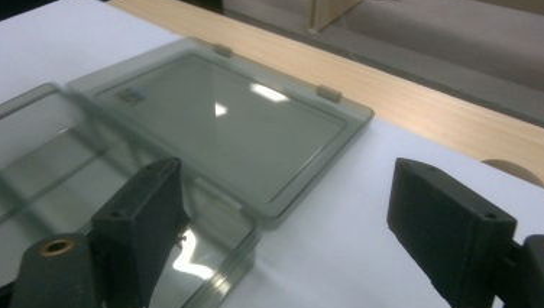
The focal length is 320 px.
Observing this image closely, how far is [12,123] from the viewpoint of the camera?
209mm

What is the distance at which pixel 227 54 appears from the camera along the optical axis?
304 mm

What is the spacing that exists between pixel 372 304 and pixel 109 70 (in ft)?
0.978

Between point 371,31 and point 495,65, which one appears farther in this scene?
point 371,31

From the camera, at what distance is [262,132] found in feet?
0.799

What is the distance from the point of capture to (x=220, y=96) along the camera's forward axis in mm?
272

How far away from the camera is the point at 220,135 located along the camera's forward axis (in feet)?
0.788

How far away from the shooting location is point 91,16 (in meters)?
0.378

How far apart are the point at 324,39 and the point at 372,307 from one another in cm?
155.6

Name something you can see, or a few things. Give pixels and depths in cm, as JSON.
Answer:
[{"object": "lid", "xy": [227, 127], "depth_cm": 24.6}]

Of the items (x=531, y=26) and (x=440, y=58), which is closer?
(x=440, y=58)

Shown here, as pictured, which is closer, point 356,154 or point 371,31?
point 356,154

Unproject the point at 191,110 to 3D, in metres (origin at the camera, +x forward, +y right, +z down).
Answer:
(0.259, -0.067, -0.036)

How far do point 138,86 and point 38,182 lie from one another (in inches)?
4.58

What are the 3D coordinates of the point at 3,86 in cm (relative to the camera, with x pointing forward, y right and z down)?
(28.3, -25.2, -6.4)

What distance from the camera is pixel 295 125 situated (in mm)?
249

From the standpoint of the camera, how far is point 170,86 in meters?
0.280

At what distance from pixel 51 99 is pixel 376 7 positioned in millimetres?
1918
